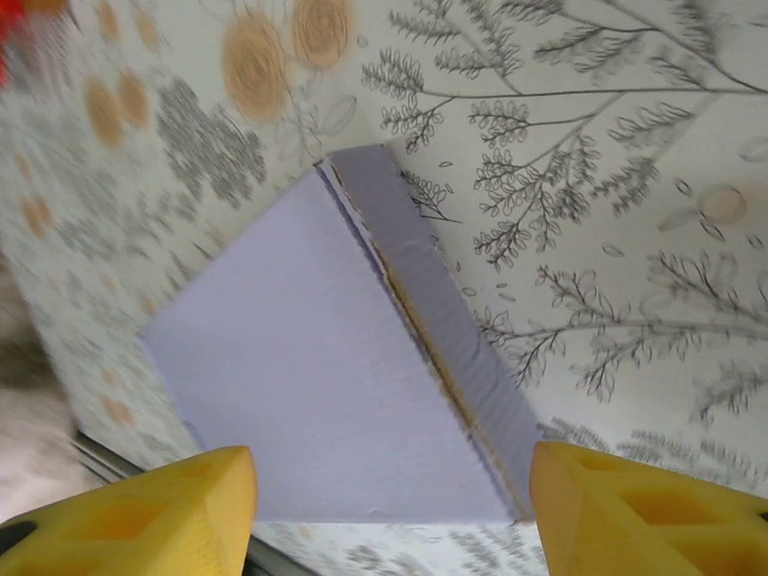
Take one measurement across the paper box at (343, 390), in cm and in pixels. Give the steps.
True span ≈ 12.8 cm
Opposite edges: (253, 225), (415, 522)
Span in pixels = √((415 − 253)² + (522 − 225)²) = 338 px
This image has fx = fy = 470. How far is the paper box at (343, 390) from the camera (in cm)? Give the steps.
Distance from the camera = focal length × true span / span in pixels = 470 × 12.8 / 338 = 17.8 cm
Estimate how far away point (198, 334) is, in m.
0.229
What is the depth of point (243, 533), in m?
0.087
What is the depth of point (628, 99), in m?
0.118
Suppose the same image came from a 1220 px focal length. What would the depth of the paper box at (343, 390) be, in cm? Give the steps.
Distance from the camera = focal length × true span / span in pixels = 1220 × 12.8 / 338 = 46.2 cm
